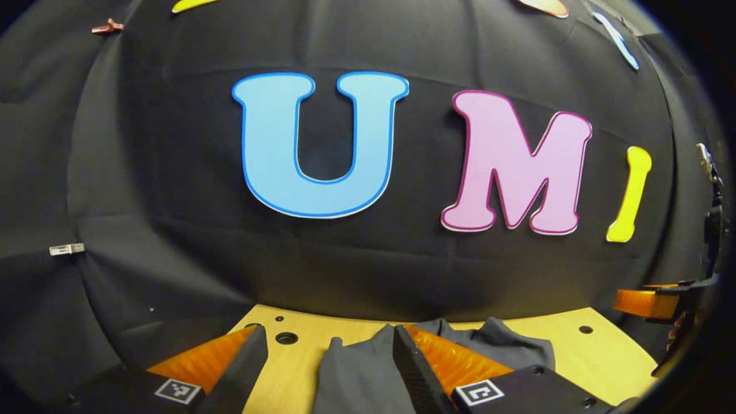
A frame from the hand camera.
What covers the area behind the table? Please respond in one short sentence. A black fabric backdrop decorated with colourful letters hangs behind the table.
Depth reading at the spot @ (357, 387)? Roughly is fine. 38 centimeters
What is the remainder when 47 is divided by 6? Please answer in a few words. The remainder is 5.
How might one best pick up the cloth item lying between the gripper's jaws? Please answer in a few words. Pinch a raised fold and lift gently.
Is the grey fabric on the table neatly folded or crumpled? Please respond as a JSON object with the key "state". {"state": "crumpled"}
